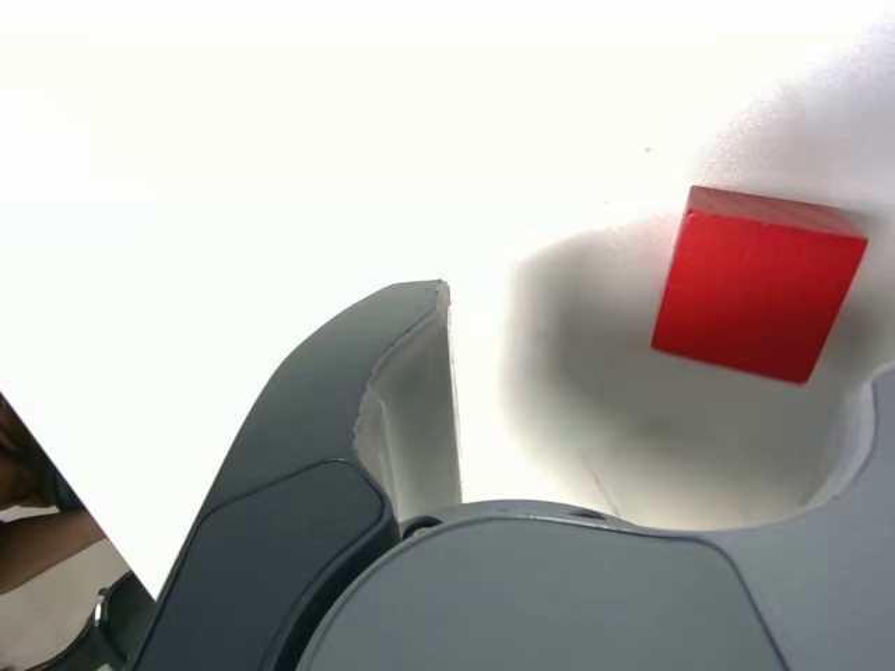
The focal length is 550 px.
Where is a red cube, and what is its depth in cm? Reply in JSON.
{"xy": [762, 271], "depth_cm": 13.6}
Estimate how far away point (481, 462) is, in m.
0.247
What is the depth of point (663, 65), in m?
0.160
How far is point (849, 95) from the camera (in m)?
0.147
